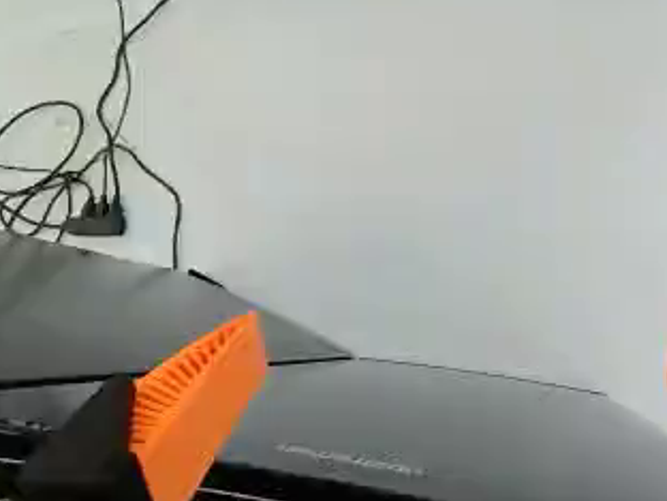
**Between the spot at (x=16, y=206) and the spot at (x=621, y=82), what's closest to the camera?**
the spot at (x=621, y=82)

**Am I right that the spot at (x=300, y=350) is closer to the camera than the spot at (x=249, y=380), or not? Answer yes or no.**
no

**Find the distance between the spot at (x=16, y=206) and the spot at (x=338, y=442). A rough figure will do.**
1323 millimeters

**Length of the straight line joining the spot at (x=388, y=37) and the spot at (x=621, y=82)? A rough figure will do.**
528 millimeters

